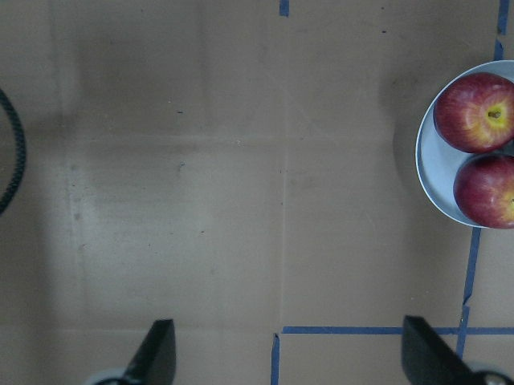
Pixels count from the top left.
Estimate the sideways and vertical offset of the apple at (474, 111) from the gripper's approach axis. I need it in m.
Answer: 0.188 m to the right / 0.116 m up
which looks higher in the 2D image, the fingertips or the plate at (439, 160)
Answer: the plate at (439, 160)
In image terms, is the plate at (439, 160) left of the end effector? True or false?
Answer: false
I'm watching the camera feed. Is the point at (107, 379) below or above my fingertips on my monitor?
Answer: below
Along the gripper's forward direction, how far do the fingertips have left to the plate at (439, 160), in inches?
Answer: 10.2 in
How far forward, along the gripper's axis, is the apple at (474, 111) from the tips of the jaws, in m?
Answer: 0.195 m
